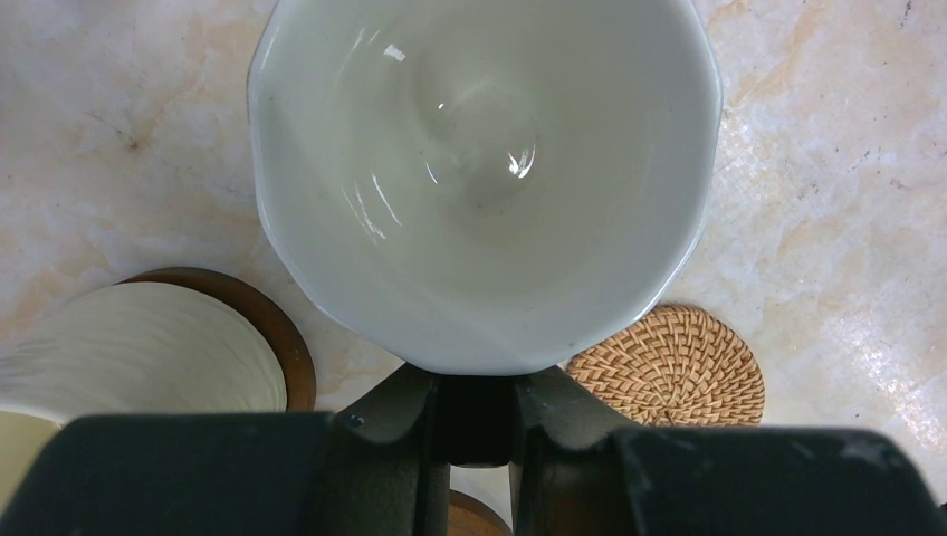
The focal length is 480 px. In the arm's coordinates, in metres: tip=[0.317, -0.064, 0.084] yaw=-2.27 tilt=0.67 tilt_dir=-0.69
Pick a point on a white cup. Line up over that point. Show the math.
White cup: at (471, 78)
Spot straight below the gripper: (481, 330)
Error right in the image ~ -0.002 m
Error up in the image ~ 0.071 m
Image right, in the arm's axes = (cos(yaw), sin(yaw)) = (cos(-2.27), sin(-2.27)) = (-0.644, -0.765)
Image up, in the arm's axes = (-sin(yaw), cos(yaw)) = (0.765, -0.644)
Move = error right * image right + error up * image up = -0.002 * (-0.644, -0.765) + 0.071 * (0.765, -0.644) = (0.056, -0.044) m
New position = tip + move = (0.317, -0.064) + (0.056, -0.044) = (0.373, -0.108) m
Length of the move = sqrt(0.056**2 + (-0.044)**2) = 0.071 m
Lined up to begin with (within 0.02 m)? 0.071 >= 0.02, so no
